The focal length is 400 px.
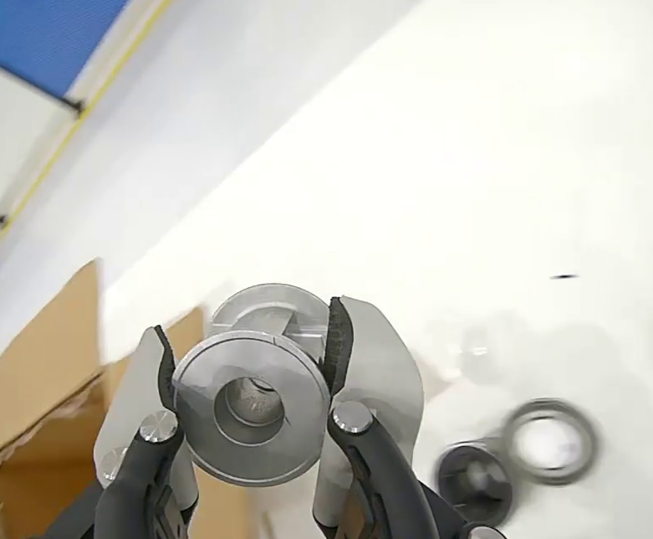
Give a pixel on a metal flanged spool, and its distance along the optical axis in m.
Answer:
(248, 410), 0.108 m

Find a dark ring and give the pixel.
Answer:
(548, 445)

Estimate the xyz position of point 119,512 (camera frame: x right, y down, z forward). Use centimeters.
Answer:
(-3.6, 4.2, 6.2)

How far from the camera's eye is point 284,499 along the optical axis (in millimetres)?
372

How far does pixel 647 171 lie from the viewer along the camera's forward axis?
28.5cm

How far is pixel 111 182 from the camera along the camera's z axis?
7.606 feet

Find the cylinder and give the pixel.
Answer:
(474, 476)

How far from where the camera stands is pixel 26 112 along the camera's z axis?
2.805 metres

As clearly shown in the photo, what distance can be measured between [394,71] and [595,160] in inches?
8.65

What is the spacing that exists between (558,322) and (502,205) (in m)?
0.103

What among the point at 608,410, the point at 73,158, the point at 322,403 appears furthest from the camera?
the point at 73,158

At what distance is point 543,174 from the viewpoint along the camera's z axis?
325 millimetres

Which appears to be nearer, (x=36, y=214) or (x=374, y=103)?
(x=374, y=103)

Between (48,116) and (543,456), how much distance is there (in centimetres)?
361.0

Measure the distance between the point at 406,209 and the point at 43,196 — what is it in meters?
3.391

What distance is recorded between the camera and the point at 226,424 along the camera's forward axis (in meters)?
0.104

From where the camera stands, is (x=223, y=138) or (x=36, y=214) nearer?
(x=223, y=138)

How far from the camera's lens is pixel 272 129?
5.349ft

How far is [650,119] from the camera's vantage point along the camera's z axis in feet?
0.963

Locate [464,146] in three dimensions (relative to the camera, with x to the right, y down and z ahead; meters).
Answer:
(0.118, -0.105, 0.370)
